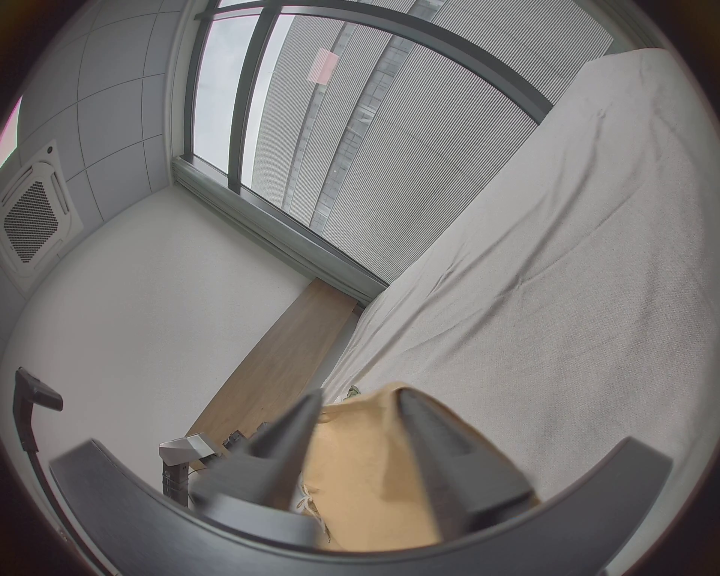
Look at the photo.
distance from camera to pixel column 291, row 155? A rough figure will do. around 1138 millimetres
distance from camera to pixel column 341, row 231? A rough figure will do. around 1388 millimetres
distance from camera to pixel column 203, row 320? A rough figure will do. around 1054 millimetres
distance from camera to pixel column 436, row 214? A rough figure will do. around 1035 millimetres
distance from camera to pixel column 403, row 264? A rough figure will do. around 1332 millimetres
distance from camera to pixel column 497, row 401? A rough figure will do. around 185 millimetres
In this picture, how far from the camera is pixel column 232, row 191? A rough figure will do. around 1327 millimetres
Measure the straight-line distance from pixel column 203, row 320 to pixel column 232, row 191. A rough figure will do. around 1045 millimetres
